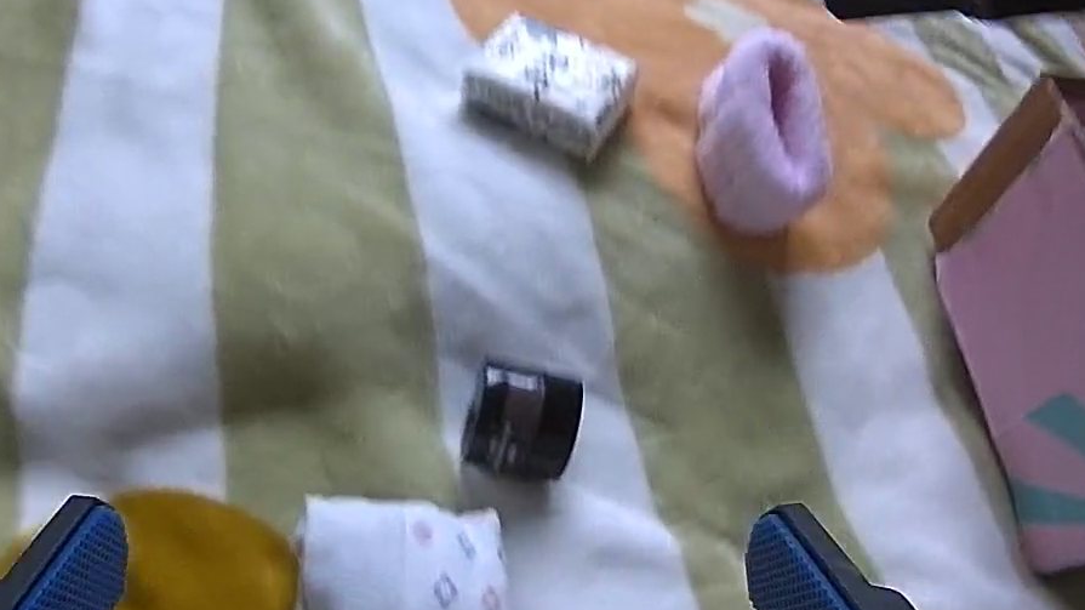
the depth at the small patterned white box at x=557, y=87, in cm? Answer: 28.8 cm
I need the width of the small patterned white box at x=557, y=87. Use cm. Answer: 6.4 cm
